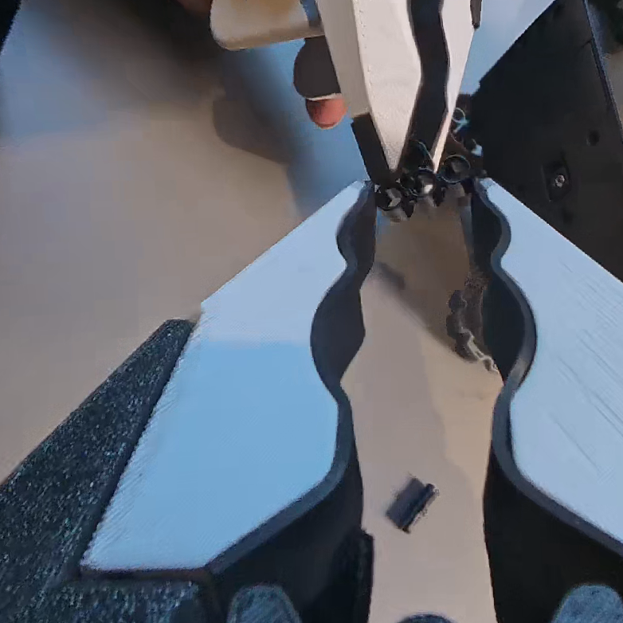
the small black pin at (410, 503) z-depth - 20.9 cm.
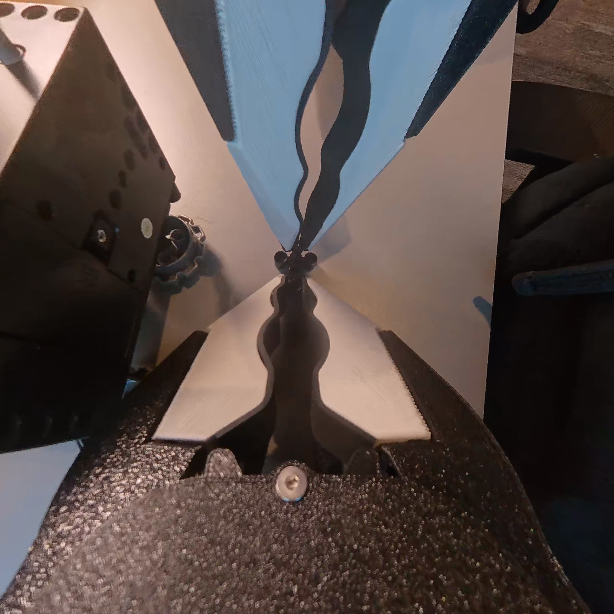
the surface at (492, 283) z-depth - 16.7 cm.
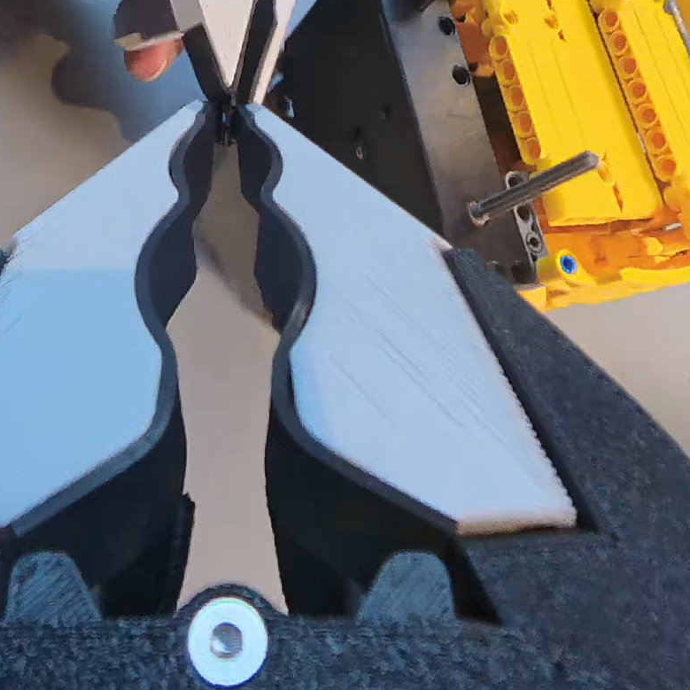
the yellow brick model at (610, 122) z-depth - 20.9 cm.
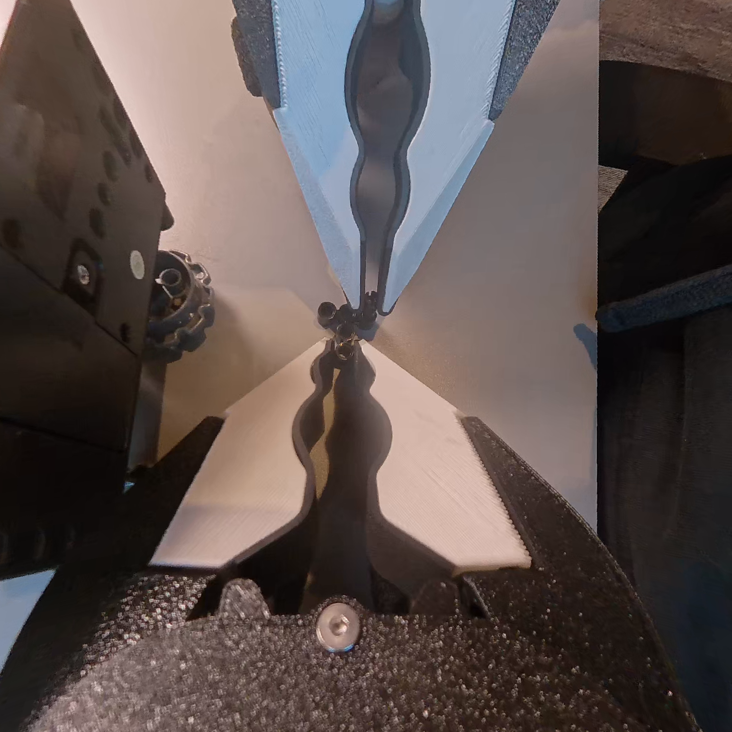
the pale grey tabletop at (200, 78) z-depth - 18.2 cm.
